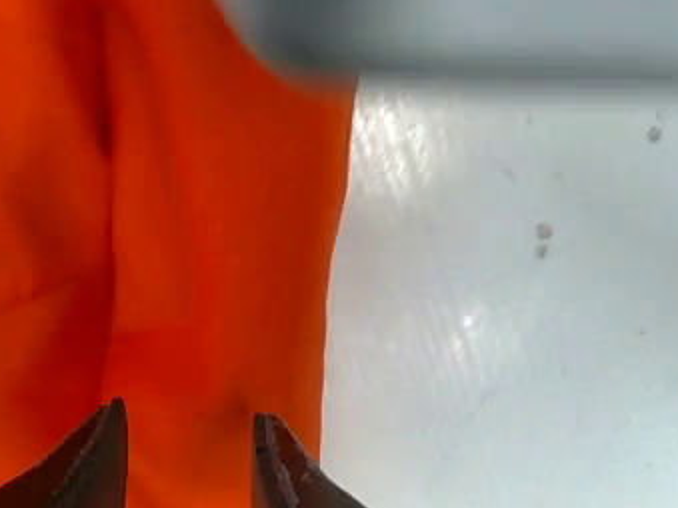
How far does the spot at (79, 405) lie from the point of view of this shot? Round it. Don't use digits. Twenty centimetres
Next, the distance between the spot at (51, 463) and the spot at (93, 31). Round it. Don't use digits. Twelve centimetres
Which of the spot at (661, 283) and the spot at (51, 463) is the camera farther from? The spot at (661, 283)
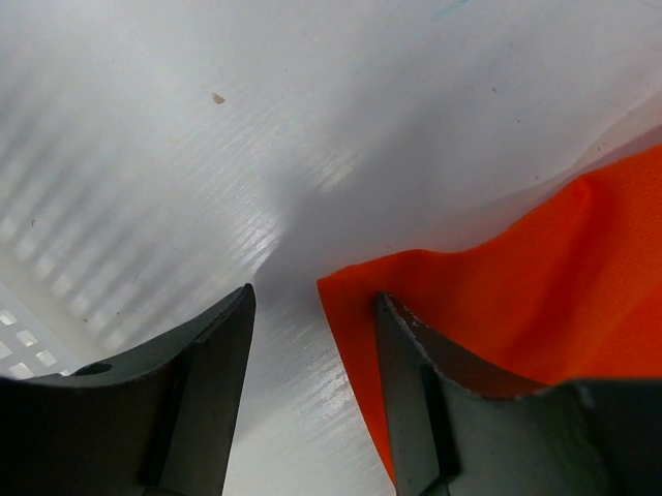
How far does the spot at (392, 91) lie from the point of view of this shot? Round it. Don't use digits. Thirteen centimetres
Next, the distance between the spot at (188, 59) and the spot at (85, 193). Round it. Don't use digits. Seven centimetres
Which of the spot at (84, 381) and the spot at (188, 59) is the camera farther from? The spot at (188, 59)
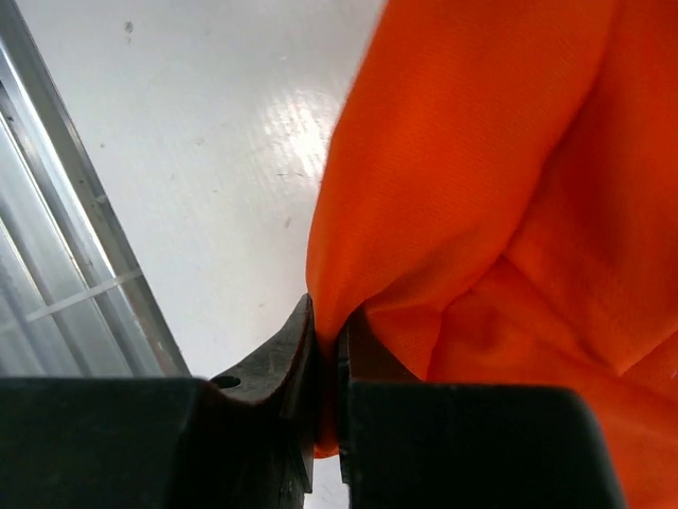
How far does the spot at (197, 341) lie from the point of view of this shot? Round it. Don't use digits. Twenty centimetres
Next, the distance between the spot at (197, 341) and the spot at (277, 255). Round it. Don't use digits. Six centimetres
